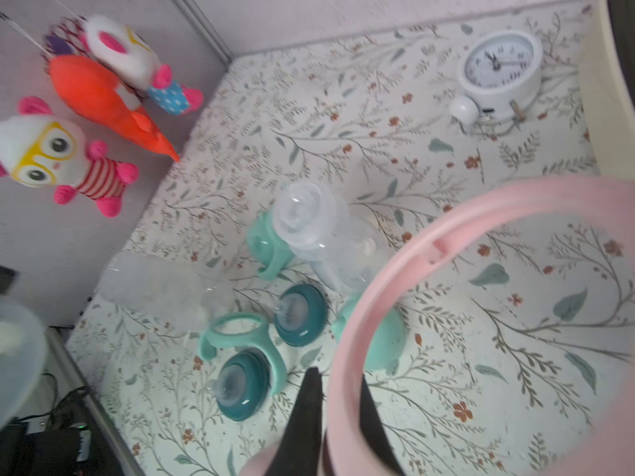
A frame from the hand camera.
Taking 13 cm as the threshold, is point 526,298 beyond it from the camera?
Yes
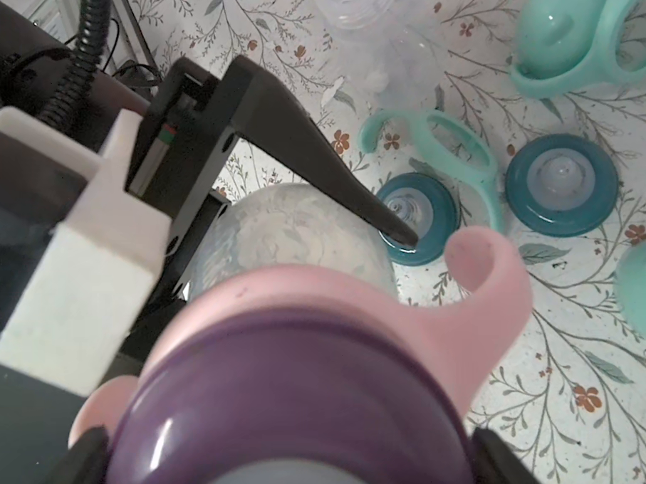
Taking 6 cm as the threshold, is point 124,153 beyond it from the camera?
Yes
